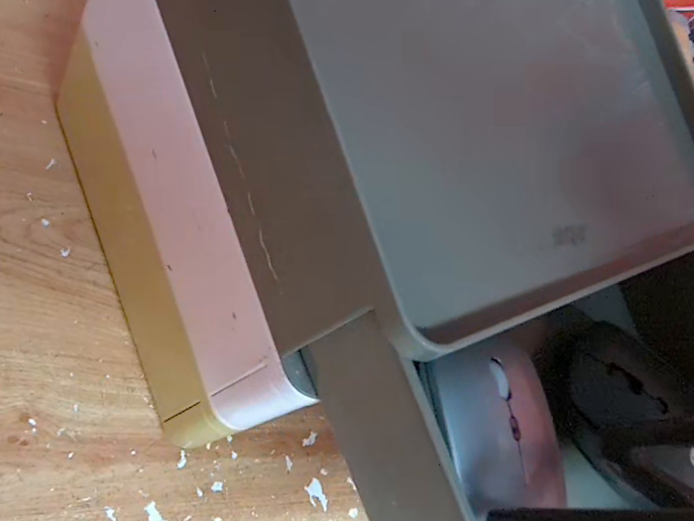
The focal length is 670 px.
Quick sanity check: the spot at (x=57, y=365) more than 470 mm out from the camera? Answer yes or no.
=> no
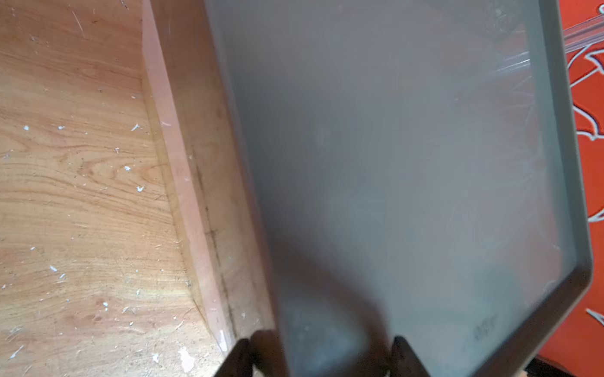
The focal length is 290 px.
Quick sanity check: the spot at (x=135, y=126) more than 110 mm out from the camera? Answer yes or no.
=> yes
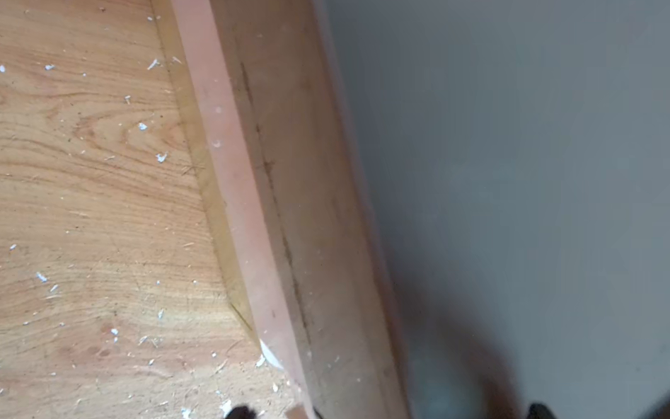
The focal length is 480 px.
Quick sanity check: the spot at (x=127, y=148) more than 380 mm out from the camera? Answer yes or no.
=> no
